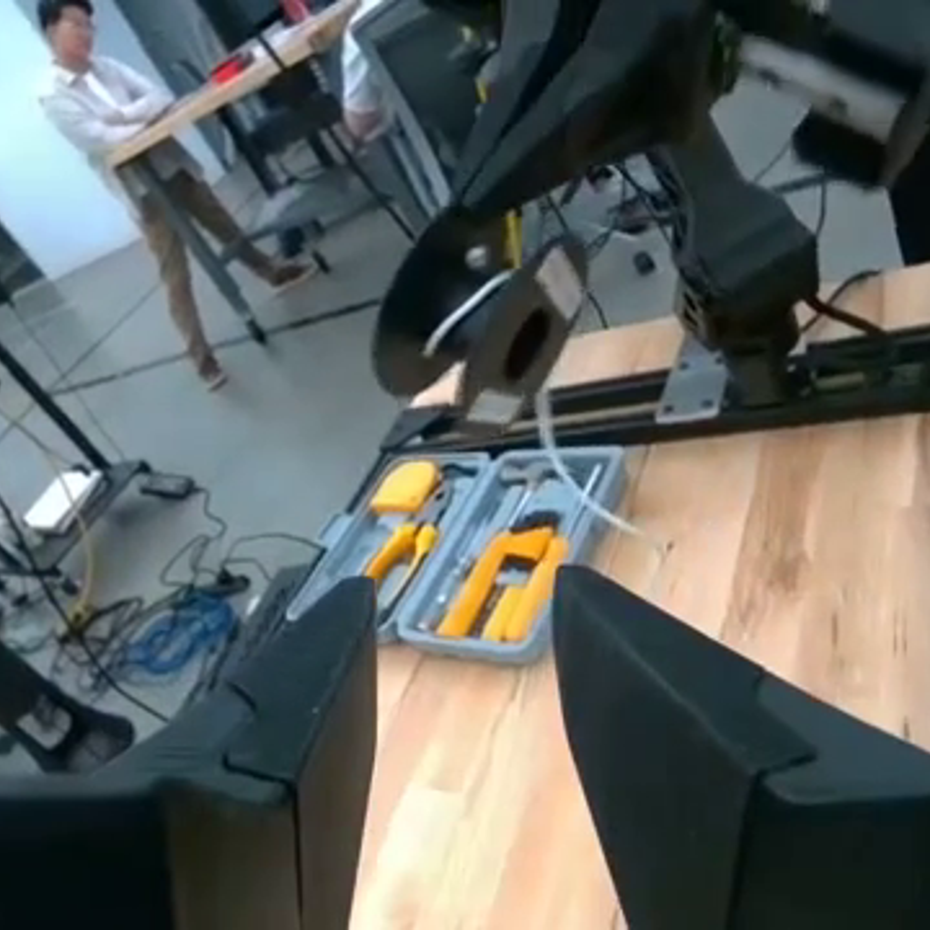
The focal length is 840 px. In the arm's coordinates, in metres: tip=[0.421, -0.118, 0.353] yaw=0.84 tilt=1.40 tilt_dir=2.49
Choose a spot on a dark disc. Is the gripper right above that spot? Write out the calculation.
Dark disc: pixel (474, 326)
Going straight down, the gripper lands: below the picture
Gap right in the picture ≈ 0.008 m
Gap up in the picture ≈ 0.141 m
Picture right, in the arm's axes = (cos(yaw), sin(yaw)) = (cos(0.84), sin(0.84)) = (0.667, 0.745)
Picture up, in the arm's axes = (-sin(yaw), cos(yaw)) = (-0.745, 0.667)
Move = gap right × picture right + gap up × picture up = 0.008 × (0.667, 0.745) + 0.141 × (-0.745, 0.667) = (-0.100, 0.100) m
Target = tip + move = (0.421, -0.118) + (-0.100, 0.100) = (0.321, -0.018) m
Distance to move = √((-0.100)² + 0.100²) = 0.141 m
Lined up (within 0.02 m)? 0.141 ≥ 0.02, so no
